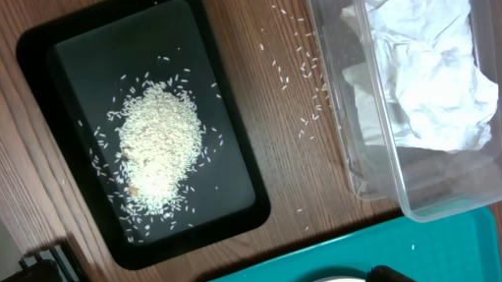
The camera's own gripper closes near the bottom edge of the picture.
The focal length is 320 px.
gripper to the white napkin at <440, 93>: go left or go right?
right
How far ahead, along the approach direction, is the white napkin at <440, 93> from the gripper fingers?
257mm
